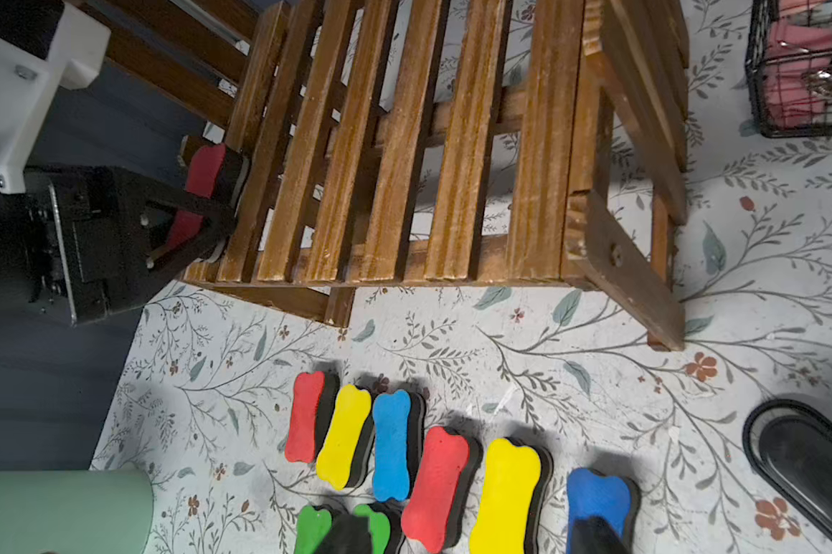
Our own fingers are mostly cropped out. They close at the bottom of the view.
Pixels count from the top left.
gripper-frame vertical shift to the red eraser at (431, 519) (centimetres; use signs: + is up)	-20
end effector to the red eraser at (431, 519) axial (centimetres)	15
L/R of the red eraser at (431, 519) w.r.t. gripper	left
